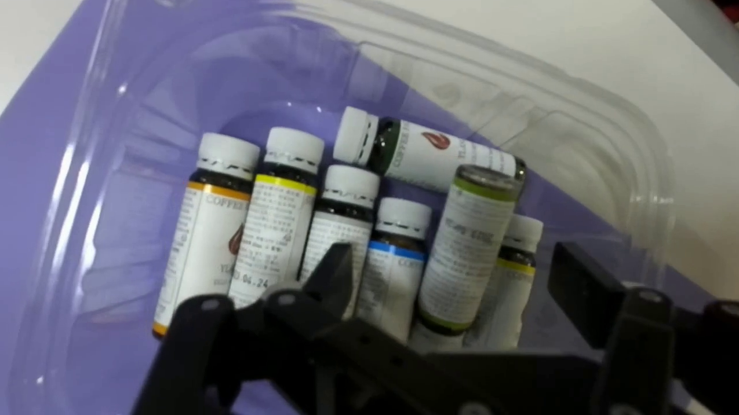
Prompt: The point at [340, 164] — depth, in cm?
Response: around 17.9cm

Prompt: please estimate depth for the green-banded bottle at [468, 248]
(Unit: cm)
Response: around 15.2cm

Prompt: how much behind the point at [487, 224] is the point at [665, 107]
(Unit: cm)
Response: around 6.3cm

